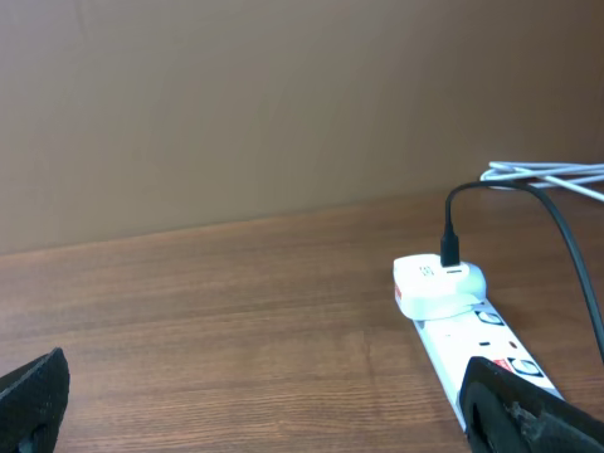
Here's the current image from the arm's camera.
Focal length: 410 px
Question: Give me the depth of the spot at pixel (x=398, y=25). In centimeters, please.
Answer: Approximately 53.3 centimeters.

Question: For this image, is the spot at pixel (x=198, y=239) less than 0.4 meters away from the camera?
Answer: no

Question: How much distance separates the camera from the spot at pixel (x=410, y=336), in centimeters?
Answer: Somewhere near 36.5 centimeters.

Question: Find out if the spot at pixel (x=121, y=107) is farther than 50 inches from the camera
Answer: no

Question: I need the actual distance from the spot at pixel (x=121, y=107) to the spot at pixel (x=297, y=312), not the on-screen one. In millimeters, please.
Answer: That's roughly 376 millimeters.

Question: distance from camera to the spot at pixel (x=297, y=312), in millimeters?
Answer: I'd say 412 millimeters.

